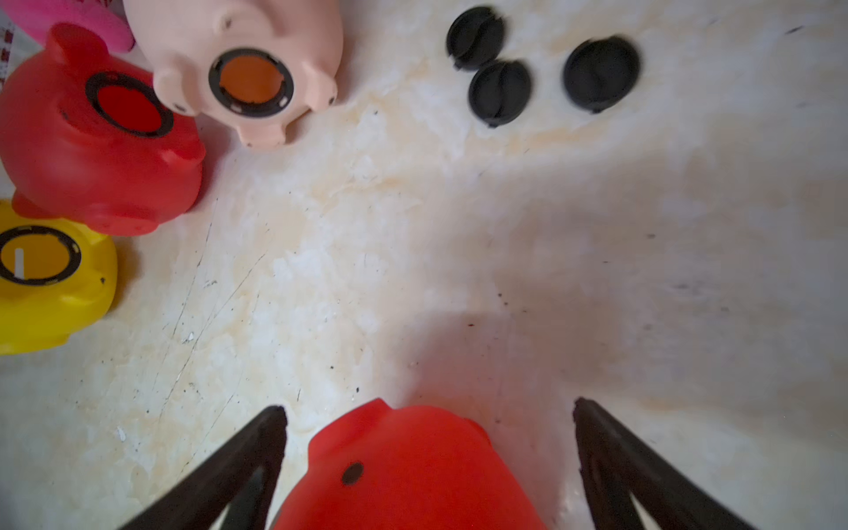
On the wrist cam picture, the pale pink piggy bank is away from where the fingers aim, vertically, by 10.9 cm up.
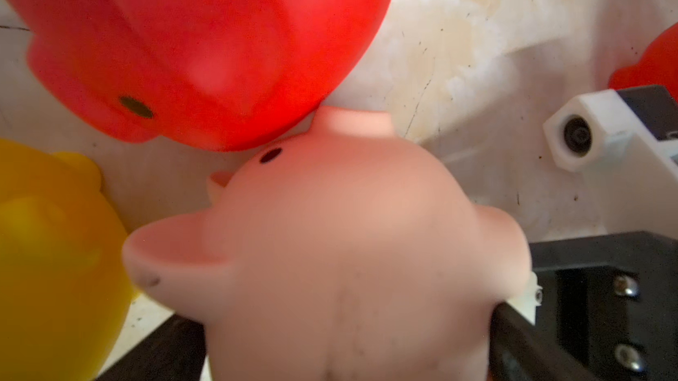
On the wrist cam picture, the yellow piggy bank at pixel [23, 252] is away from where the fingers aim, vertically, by 4.0 cm up.
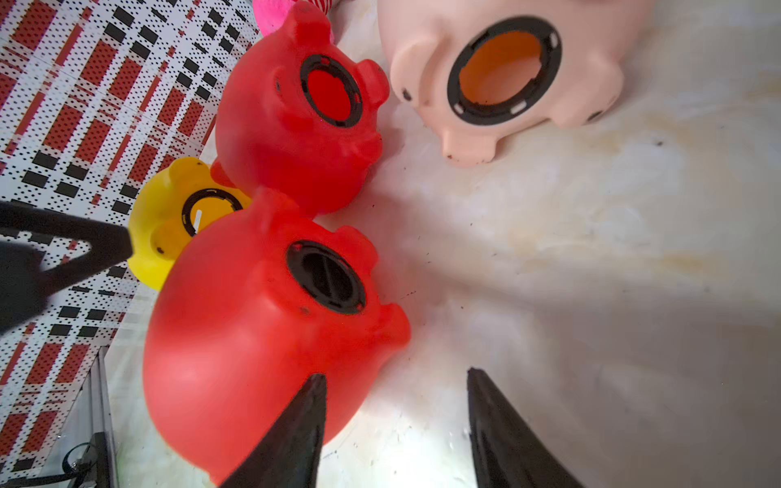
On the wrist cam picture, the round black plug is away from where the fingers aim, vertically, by 2.0 cm up.
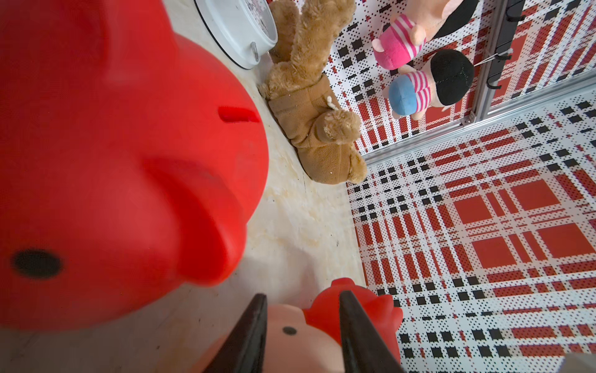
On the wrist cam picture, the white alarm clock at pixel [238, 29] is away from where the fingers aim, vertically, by 13.3 cm up.
